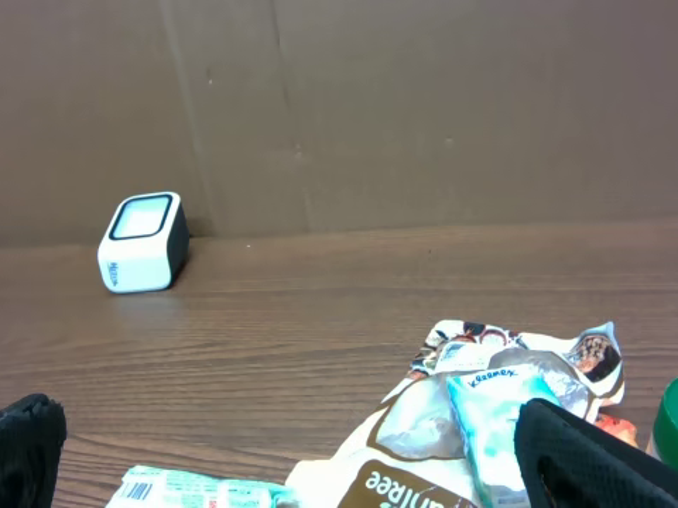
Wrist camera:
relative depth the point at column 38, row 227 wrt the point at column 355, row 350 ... 34.9 cm.
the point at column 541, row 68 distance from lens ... 52.2 cm.
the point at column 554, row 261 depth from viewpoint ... 50.4 cm.
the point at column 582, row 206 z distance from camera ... 58.5 cm.
